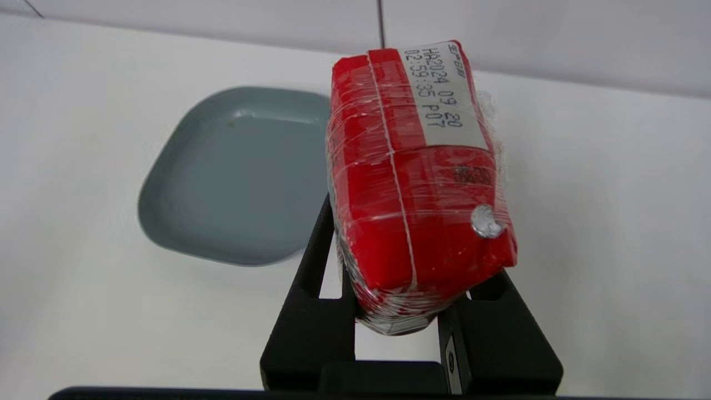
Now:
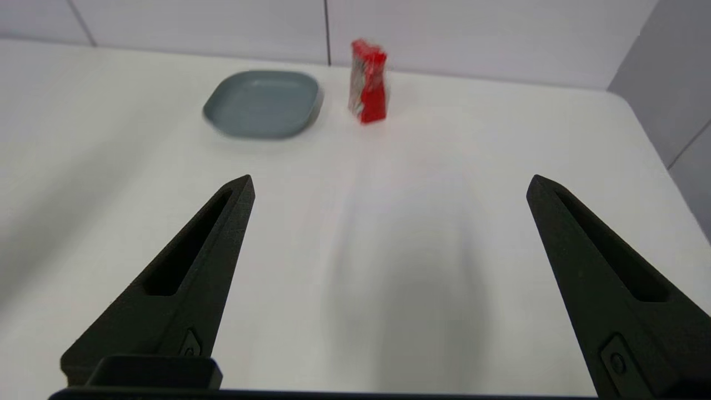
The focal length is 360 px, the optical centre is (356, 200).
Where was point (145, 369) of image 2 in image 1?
on the gripper
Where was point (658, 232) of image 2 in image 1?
out of view
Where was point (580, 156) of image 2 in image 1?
out of view
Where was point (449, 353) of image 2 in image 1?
out of view
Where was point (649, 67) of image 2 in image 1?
out of view
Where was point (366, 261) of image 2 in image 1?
out of view
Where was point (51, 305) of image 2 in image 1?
out of view
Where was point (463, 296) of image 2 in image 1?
out of view
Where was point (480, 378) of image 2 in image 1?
out of view
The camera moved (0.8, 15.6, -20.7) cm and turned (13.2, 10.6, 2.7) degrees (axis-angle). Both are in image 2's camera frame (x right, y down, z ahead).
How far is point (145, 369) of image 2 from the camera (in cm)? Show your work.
Match in image 1: it moves with the camera, so can't triangulate
Estimated depth ≈ 6.1 cm
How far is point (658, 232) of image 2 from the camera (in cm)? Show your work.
Match in image 1: out of view, so can't triangulate
Estimated depth ≈ 32.8 cm
